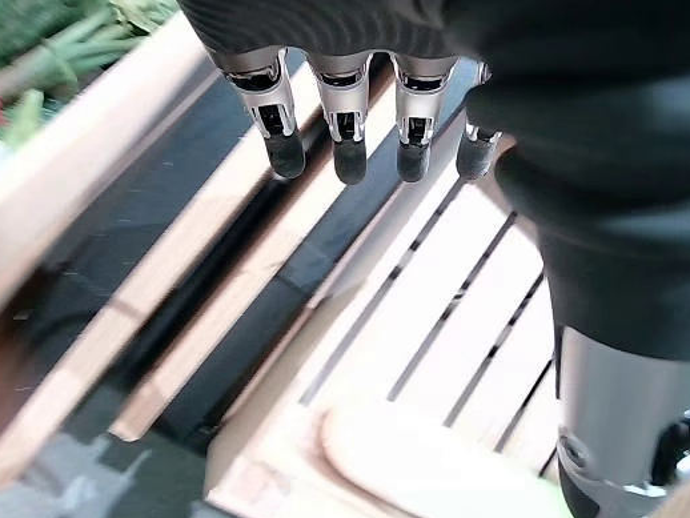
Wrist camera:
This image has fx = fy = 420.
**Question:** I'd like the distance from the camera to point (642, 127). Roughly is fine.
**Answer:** The camera is 5 centimeters from point (642, 127).

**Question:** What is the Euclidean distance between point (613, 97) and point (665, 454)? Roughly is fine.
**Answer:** About 7 centimeters.

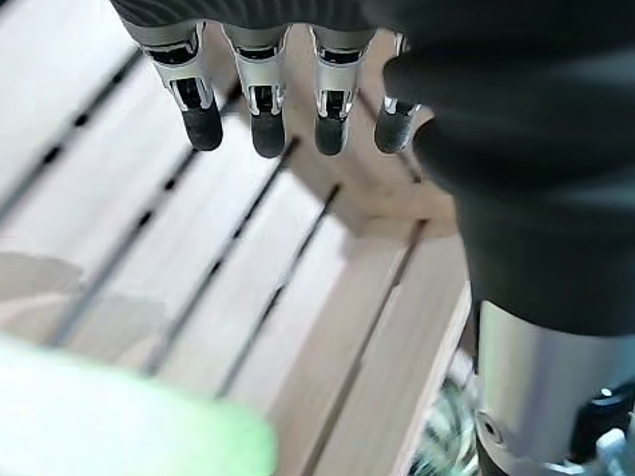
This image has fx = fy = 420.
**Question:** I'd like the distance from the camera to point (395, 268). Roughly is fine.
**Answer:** The camera is 44 centimeters from point (395, 268).

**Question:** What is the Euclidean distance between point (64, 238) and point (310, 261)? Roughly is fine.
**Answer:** About 23 centimeters.

